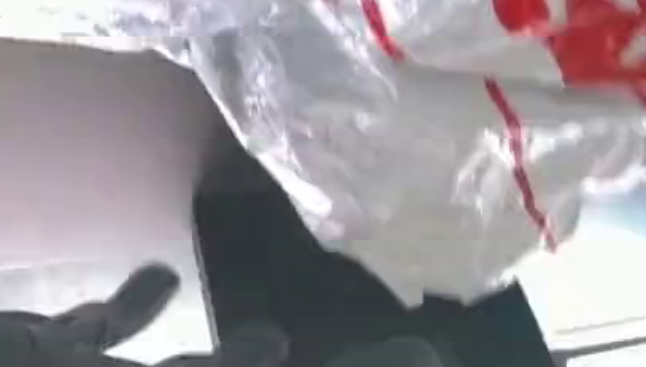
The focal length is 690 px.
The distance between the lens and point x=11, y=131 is 0.253m.
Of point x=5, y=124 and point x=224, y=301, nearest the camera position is point x=5, y=124.
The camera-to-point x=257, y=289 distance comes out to 0.299m.
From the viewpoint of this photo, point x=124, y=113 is 0.259m away.
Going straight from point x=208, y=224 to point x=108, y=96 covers 0.088m.
